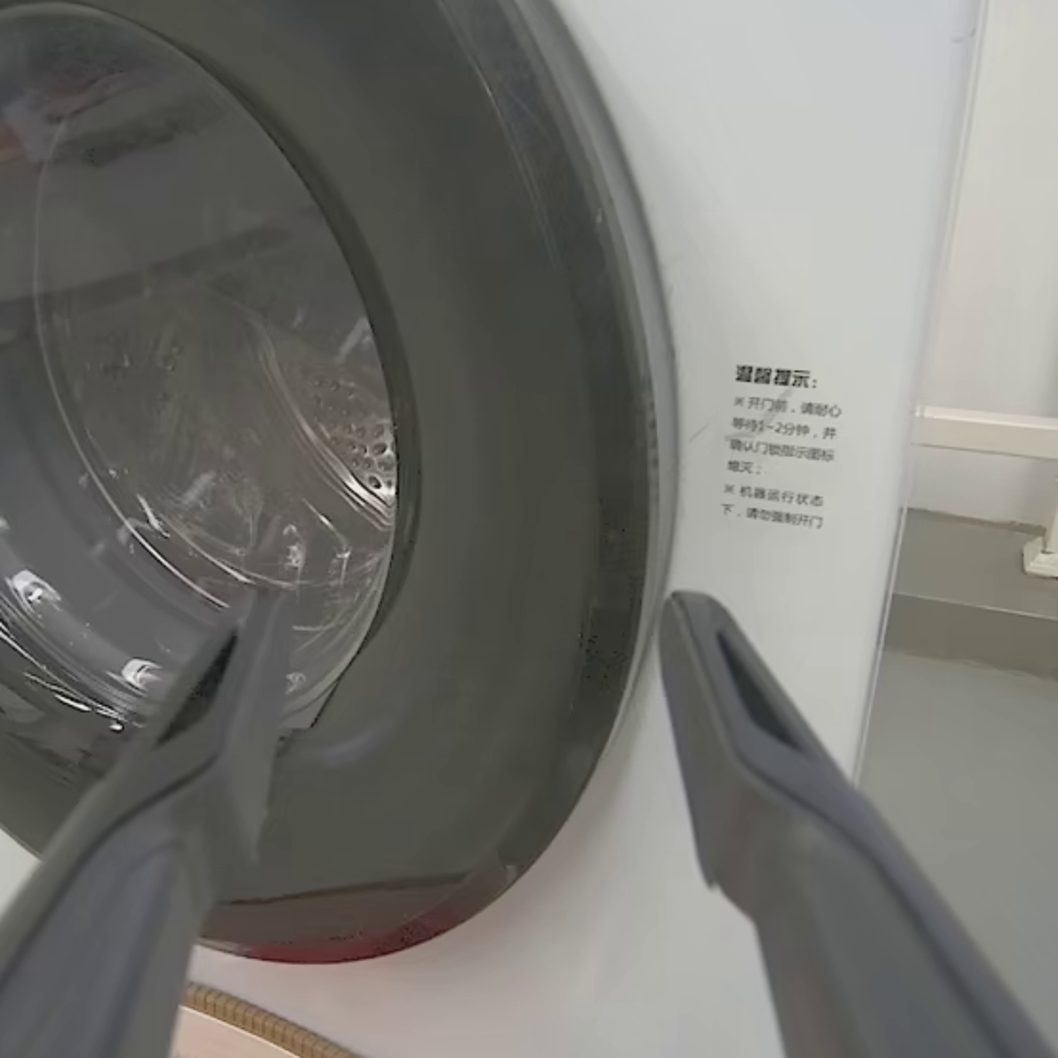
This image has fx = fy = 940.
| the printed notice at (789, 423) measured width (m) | 0.031 |
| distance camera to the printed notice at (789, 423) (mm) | 266 |
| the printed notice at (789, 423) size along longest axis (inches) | 1.8 |
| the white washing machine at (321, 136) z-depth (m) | 0.270 |
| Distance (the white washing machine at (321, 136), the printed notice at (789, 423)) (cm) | 15.8 |
